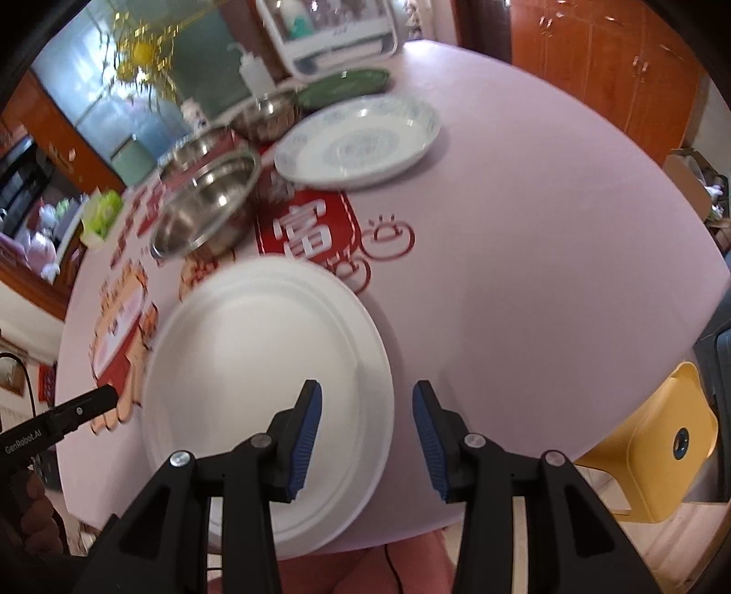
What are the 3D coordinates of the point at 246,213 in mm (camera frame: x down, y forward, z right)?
(-96, 235, -114)

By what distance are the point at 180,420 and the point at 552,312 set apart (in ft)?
1.01

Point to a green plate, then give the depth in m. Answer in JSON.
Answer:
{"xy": [345, 84], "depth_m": 0.374}

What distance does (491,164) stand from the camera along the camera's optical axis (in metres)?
0.22

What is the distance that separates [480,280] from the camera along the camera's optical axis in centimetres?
18.1

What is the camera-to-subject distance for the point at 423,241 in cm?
20.5

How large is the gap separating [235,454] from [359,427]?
0.312 ft

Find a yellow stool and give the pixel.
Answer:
(648, 438)

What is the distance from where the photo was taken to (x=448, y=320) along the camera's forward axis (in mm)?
176

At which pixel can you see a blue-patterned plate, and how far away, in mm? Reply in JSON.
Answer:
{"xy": [360, 141], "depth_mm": 271}

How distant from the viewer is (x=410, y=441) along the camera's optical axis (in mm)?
152

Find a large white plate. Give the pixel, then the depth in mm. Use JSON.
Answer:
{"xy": [265, 365], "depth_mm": 194}

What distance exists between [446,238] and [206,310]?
21.1 cm

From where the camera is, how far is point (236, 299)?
0.709ft

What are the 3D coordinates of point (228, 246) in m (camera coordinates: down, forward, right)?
(-0.067, 0.248, -0.138)

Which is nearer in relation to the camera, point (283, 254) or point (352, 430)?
point (352, 430)

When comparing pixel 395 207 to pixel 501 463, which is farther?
pixel 395 207

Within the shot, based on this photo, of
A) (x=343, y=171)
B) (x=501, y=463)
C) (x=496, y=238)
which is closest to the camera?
(x=501, y=463)

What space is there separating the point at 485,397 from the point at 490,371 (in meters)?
0.02

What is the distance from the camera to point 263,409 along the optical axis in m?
0.18

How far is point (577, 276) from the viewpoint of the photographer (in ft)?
0.54

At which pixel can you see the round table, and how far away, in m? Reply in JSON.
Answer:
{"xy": [525, 297], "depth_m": 0.169}

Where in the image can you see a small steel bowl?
[270, 114]
